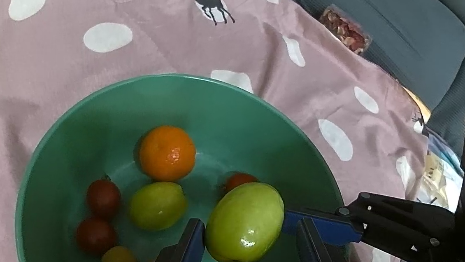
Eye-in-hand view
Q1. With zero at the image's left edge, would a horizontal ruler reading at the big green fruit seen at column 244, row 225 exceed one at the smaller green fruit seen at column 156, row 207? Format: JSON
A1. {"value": "yes"}

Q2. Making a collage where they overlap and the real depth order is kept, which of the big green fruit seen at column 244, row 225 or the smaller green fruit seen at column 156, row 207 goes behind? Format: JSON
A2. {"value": "the smaller green fruit"}

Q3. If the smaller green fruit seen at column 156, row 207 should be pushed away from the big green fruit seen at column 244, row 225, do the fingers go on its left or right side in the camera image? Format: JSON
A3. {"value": "right"}

